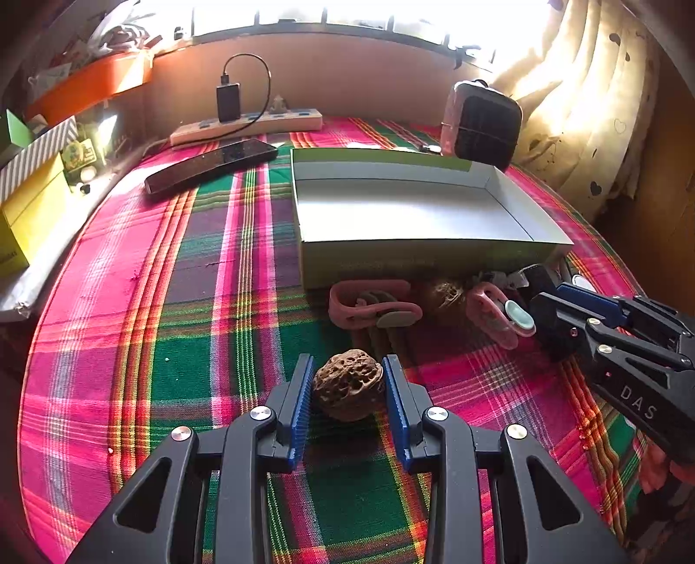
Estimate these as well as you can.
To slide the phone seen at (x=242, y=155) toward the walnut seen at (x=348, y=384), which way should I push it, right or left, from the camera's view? Right
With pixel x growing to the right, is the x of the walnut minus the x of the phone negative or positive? Positive
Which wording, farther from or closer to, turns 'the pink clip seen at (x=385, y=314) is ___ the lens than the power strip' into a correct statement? Closer to
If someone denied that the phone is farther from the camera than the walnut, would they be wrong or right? Wrong
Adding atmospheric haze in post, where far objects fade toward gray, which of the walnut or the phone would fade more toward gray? The phone
